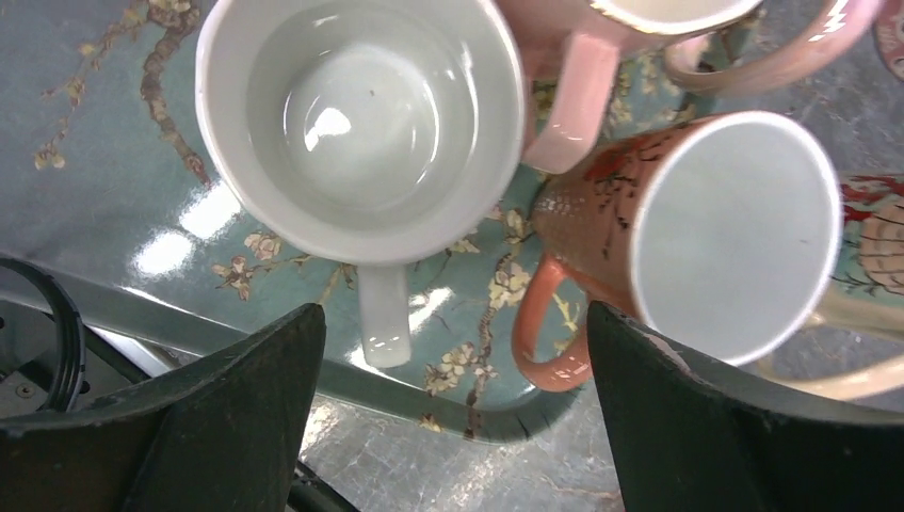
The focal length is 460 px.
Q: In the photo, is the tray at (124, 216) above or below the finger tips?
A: The tray at (124, 216) appears above the finger tips in the photo.
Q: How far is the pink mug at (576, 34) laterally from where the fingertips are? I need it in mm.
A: Close to 33 mm to the right.
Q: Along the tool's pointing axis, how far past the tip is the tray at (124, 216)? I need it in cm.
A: Around 5.6 cm to go.
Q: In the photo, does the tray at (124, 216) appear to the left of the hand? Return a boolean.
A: true
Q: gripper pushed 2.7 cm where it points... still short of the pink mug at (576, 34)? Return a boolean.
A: true
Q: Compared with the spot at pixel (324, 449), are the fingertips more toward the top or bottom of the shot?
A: The fingertips are nearer the top of the shot than the spot at pixel (324, 449).
